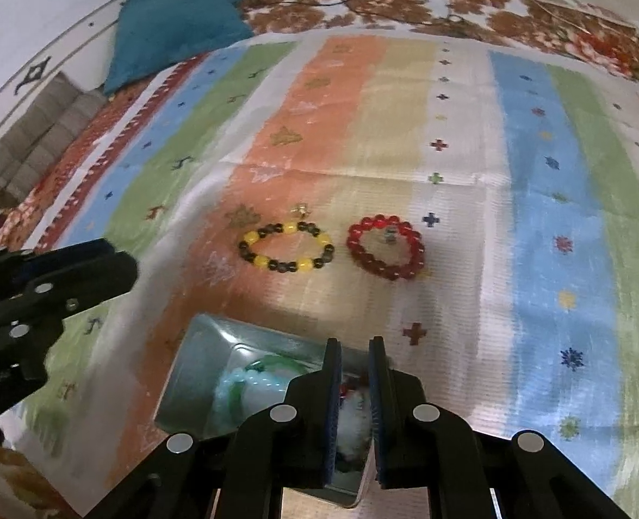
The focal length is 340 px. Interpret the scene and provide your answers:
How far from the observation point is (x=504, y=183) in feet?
1.005

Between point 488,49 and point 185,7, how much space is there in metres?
0.712

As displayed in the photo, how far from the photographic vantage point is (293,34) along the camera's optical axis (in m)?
0.616

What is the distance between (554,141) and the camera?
1.085 feet

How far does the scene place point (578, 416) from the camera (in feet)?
0.579

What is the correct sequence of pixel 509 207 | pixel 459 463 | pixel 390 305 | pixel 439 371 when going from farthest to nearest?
pixel 509 207 > pixel 390 305 > pixel 439 371 > pixel 459 463

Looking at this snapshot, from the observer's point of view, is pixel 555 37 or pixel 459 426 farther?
pixel 555 37

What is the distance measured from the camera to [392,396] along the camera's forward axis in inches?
3.30

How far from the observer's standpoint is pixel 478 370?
0.708 ft

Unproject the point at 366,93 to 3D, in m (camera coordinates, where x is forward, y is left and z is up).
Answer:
(0.435, -0.061, 0.238)

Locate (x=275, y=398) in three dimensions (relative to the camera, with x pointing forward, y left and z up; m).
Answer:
(0.235, 0.035, -0.104)

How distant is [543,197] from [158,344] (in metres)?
0.408

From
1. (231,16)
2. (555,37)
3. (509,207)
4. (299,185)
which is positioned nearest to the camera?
(509,207)

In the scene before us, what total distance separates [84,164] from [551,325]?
2.467 ft

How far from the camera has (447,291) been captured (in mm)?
260

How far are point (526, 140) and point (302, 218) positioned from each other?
0.949 ft

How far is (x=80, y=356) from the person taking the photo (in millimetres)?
286

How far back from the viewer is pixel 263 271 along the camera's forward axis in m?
0.304

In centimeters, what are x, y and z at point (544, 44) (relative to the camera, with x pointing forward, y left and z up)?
(48.5, -46.3, 47.5)

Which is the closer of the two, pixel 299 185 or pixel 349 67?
pixel 299 185

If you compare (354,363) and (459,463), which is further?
(354,363)

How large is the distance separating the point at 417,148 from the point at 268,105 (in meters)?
0.238

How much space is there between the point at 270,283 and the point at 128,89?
70.7 cm
